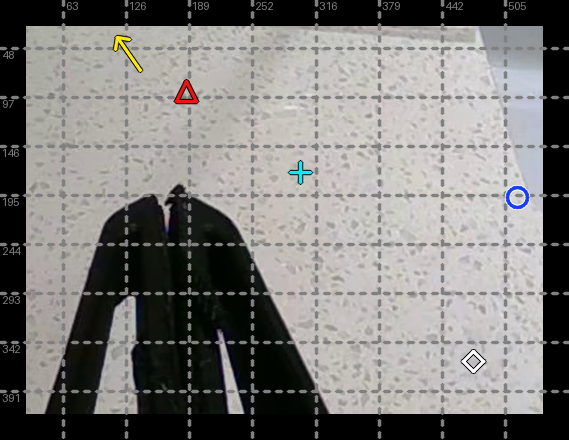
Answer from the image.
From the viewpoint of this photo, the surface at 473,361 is 34.3 cm away.
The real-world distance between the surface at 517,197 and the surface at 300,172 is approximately 9.5 cm.
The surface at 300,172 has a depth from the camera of 40.0 cm.
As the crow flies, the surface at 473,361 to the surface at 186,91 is 18.7 cm.
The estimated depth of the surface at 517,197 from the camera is 40.9 cm.
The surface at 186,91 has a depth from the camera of 42.8 cm.
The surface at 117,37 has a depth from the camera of 45.1 cm.
